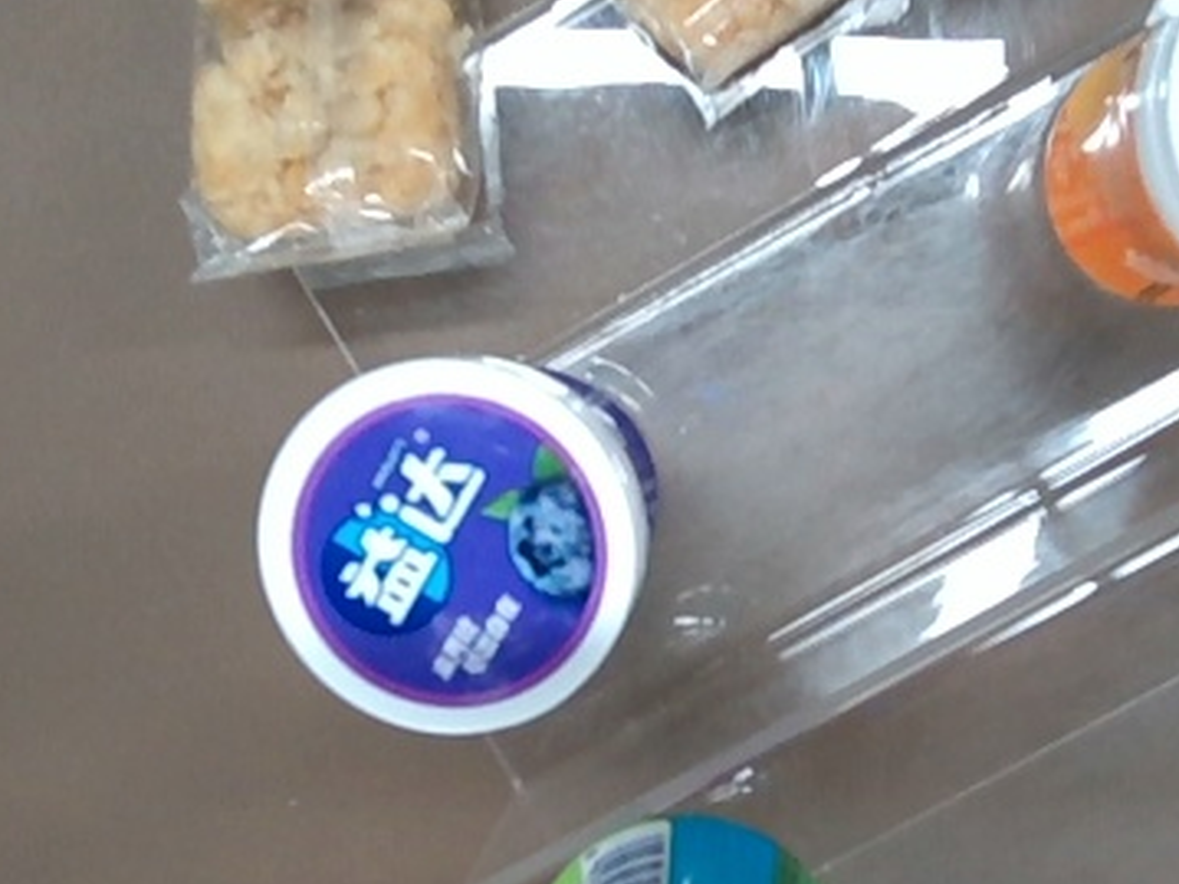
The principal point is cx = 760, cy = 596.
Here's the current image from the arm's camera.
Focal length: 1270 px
What are the coordinates, in millimetres, of the blue-lidded bottle in a camera-centered frame with axes x right, y down, z forward? (-43, -8, 181)
